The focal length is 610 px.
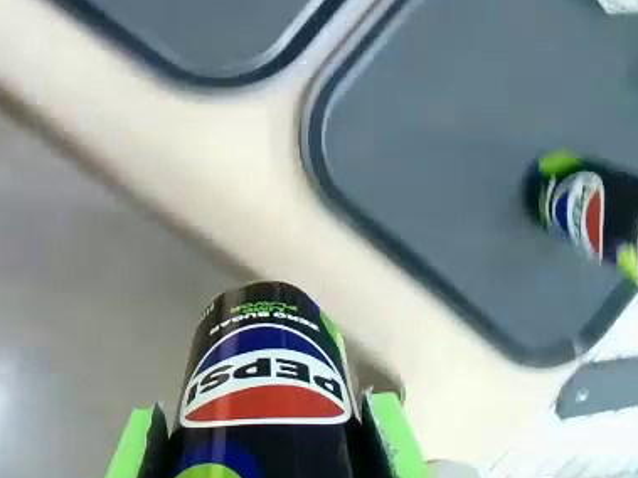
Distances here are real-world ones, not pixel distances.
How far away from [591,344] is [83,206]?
345 mm

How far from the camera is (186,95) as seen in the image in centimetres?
31.0

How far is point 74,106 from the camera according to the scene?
0.300m

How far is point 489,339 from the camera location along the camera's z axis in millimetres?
384

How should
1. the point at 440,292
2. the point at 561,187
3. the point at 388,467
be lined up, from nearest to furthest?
the point at 388,467, the point at 561,187, the point at 440,292

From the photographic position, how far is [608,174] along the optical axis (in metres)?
0.295

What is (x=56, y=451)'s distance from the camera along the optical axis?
0.352 m

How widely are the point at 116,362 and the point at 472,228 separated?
0.227 meters

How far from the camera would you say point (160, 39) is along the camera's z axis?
29.8 centimetres

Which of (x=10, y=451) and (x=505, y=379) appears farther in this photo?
(x=505, y=379)

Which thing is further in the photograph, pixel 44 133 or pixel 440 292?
pixel 440 292

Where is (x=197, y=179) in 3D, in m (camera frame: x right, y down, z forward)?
(-0.065, -0.033, 0.324)

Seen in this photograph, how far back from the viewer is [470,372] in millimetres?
395

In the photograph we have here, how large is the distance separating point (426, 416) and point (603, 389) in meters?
0.318

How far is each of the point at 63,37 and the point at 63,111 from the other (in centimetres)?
4.0

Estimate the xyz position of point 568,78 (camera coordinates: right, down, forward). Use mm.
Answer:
(156, -98, 349)

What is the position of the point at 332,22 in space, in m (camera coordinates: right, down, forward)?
(0.009, -0.116, 0.314)

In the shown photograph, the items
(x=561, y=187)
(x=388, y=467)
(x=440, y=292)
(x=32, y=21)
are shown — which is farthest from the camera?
(x=440, y=292)

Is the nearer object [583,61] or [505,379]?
[583,61]

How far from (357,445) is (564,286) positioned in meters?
0.303

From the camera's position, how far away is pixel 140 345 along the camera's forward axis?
342mm

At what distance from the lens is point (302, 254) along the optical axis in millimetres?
348

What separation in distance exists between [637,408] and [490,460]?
32.6cm
